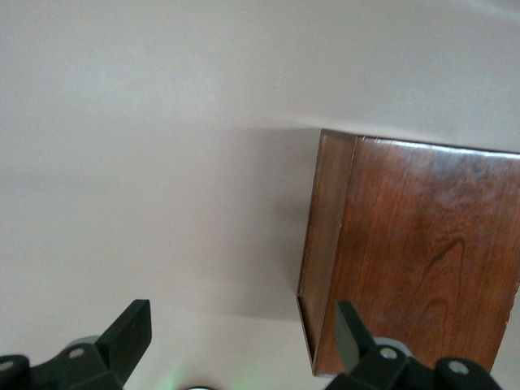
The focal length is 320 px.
How far away is the block from the hand's fingertips (millimetres)? Just the number.
Answer: 312
